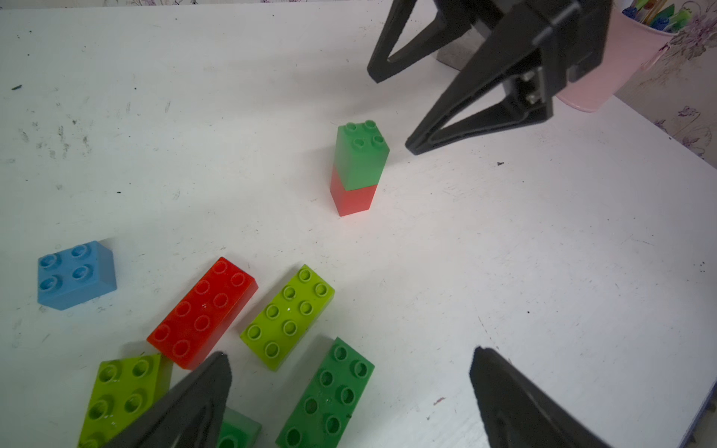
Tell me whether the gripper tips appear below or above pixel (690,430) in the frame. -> Above.
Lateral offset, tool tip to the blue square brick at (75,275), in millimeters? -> 184 millimeters to the left.
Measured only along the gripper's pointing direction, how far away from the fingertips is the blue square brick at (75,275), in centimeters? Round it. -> 7 centimeters.
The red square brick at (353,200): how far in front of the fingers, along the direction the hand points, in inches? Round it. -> 6 inches.
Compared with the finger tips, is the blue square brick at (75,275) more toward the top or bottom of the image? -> Top.
